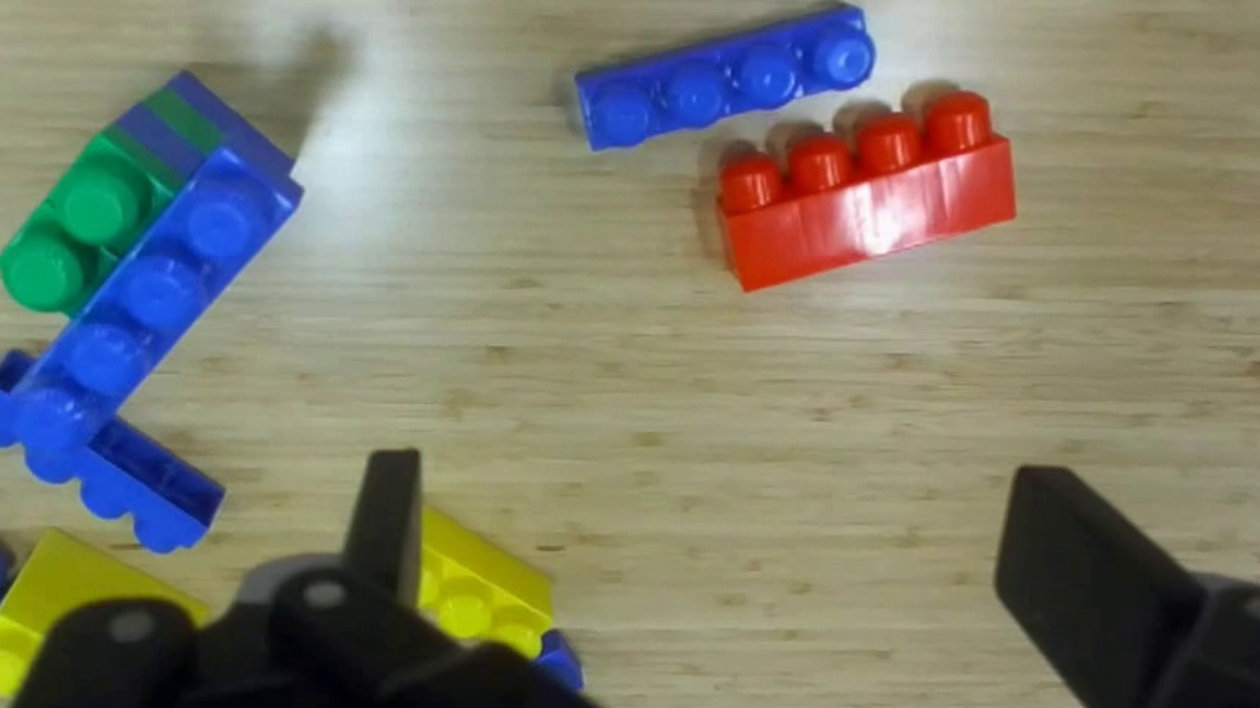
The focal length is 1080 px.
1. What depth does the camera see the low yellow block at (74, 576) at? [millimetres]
541 millimetres
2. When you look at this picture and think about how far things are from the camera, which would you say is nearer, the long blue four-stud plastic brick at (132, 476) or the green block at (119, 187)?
the green block
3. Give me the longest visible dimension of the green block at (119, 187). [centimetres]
6.5 centimetres
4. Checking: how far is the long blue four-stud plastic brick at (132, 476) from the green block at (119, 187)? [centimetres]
21.3 centimetres
